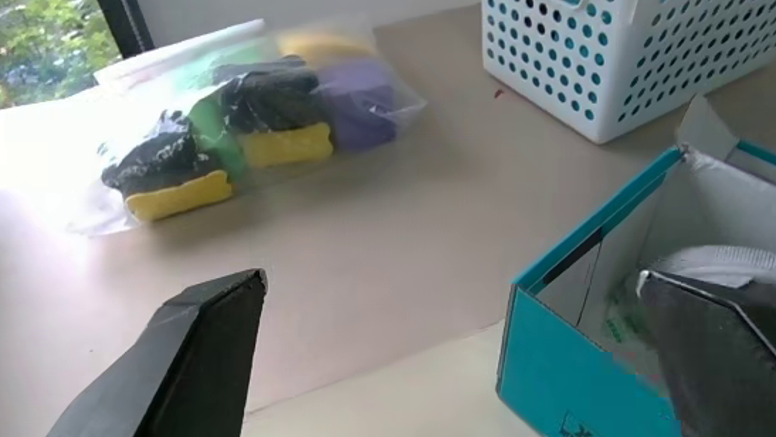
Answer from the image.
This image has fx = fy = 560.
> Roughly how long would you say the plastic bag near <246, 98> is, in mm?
225
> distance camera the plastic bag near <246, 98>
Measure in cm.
39.0
